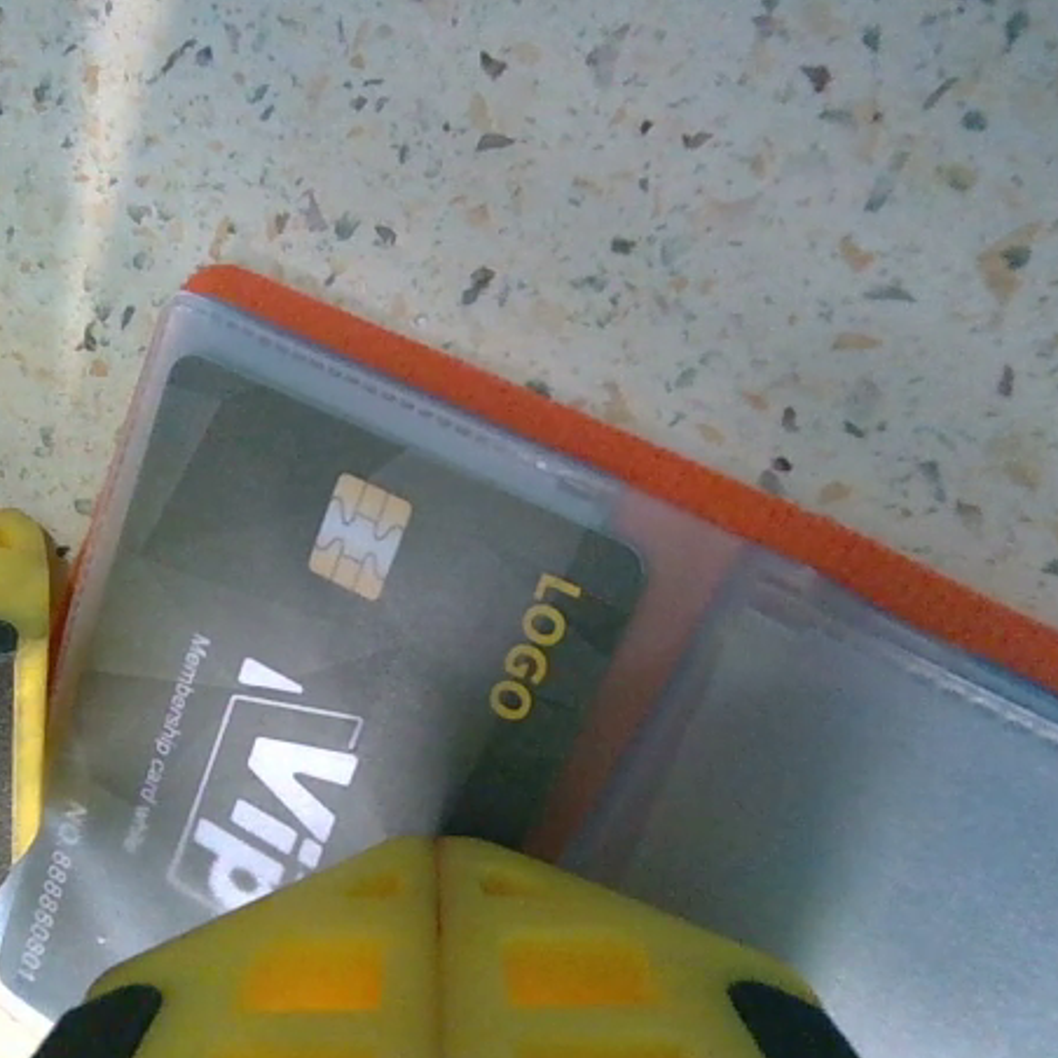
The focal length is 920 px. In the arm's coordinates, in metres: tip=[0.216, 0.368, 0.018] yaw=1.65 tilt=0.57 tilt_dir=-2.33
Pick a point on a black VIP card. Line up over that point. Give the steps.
Black VIP card: at (354, 642)
Spot straight below the gripper: (454, 871)
Gap right in the picture ≈ -0.011 m
Gap up in the picture ≈ 0.024 m
Picture right, in the arm's axes = (cos(yaw), sin(yaw)) = (cos(1.65), sin(1.65)) = (-0.079, 0.997)
Picture up, in the arm's axes = (-sin(yaw), cos(yaw)) = (-0.997, -0.079)
Move = gap right × picture right + gap up × picture up = -0.011 × (-0.079, 0.997) + 0.024 × (-0.997, -0.079) = (-0.023, -0.013) m
Goal = tip + move = (0.216, 0.368) + (-0.023, -0.013) = (0.193, 0.355) m
Distance to move = √((-0.023)² + (-0.013)²) = 0.026 m
Lined up before moving (within 0.02 m)? 0.026 ≥ 0.02, so no
